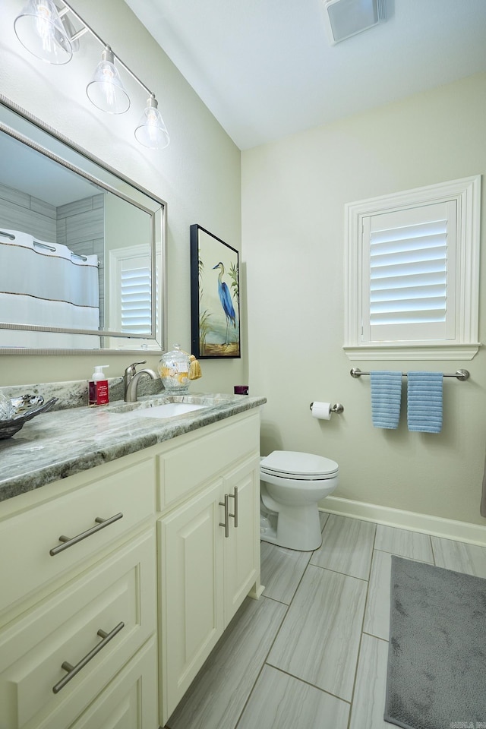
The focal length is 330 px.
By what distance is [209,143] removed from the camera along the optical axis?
6.77 feet

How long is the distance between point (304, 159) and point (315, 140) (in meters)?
0.12

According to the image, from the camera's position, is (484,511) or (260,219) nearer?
(484,511)

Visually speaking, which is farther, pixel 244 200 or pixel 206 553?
pixel 244 200

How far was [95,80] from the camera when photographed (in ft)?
3.98

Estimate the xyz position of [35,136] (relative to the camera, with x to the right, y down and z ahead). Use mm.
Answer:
(-683, -750, 1072)

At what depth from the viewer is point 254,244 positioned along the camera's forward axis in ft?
8.02

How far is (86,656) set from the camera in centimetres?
63

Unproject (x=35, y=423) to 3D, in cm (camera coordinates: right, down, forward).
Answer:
(-59, 17, 93)

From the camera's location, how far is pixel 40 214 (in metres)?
1.09

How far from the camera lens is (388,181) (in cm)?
202

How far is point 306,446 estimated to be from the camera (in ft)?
7.56

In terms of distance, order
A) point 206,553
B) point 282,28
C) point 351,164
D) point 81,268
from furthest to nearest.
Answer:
point 351,164
point 282,28
point 81,268
point 206,553

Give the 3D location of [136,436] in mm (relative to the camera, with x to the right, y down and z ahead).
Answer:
(-247, 166, 755)

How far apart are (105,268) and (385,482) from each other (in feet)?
6.59

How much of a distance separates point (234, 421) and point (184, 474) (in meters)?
0.33

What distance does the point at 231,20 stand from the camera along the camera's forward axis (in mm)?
1520

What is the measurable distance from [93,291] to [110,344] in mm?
222

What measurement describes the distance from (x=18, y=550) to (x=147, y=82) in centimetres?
195

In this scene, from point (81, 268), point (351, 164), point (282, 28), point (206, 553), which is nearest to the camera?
point (206, 553)

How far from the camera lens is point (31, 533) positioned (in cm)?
54

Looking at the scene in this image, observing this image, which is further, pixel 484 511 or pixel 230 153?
pixel 230 153

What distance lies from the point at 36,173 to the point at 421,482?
2.41m
